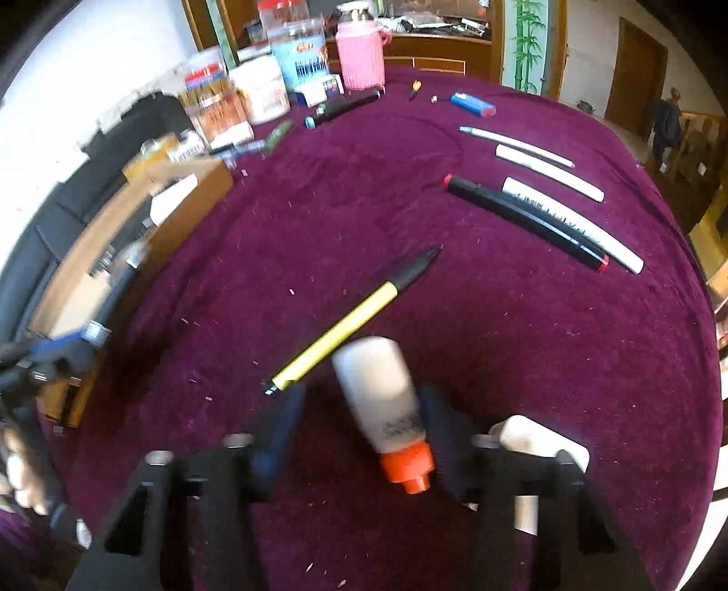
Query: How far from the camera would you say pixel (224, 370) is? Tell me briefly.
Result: From the viewpoint of this photo, pixel (224, 370) is 15.3cm away.
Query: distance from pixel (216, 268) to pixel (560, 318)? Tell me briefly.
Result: distance from pixel (216, 268) to pixel (560, 318) is roughly 24.7cm
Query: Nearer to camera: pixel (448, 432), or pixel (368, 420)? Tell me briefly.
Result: Between pixel (368, 420) and pixel (448, 432), the nearer to the camera turns out to be pixel (448, 432).
